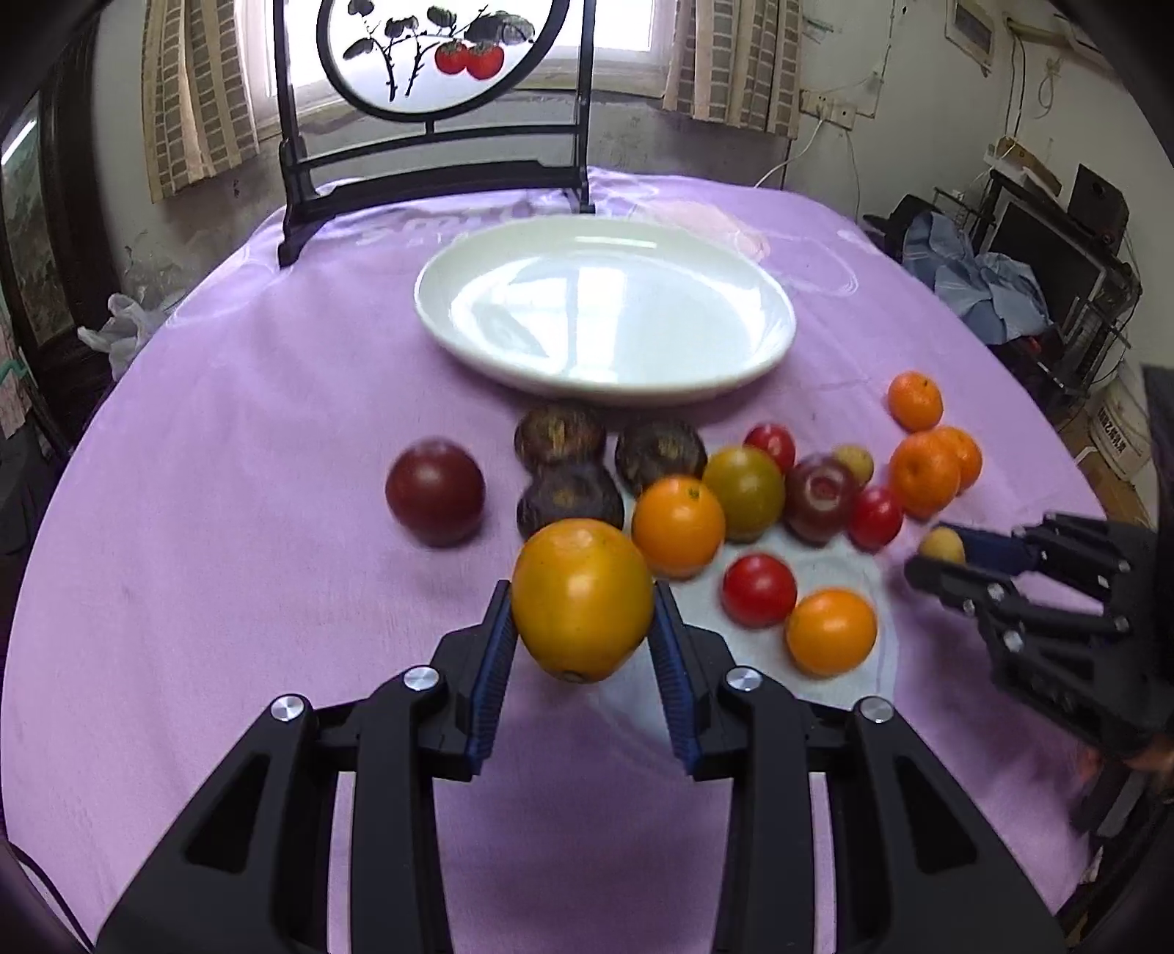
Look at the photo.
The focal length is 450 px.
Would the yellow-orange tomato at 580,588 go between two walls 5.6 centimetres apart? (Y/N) Y.
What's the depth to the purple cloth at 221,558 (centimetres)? The depth is 16.6 centimetres.
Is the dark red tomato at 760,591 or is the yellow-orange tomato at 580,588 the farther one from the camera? It's the dark red tomato.
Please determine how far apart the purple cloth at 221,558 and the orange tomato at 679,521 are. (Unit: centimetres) Best guess: 21.1 centimetres.
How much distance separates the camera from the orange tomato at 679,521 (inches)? That's 6.3 inches.
